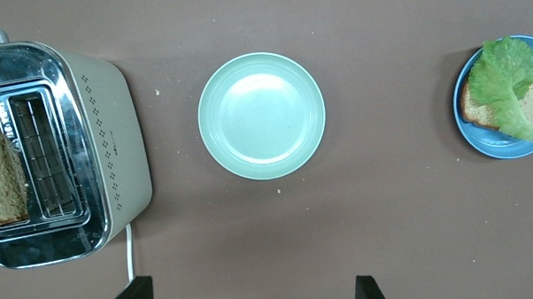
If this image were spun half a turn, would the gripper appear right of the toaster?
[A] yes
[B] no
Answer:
[B]
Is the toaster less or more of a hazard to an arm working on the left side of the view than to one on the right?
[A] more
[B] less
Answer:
[A]
